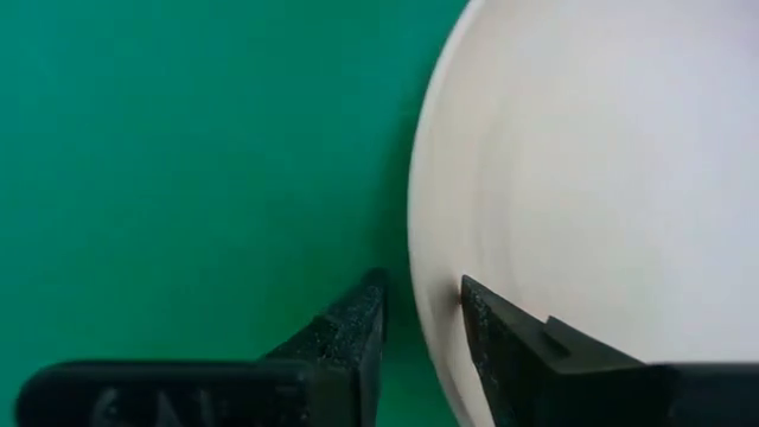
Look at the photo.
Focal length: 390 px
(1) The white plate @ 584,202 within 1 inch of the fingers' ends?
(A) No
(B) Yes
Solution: A
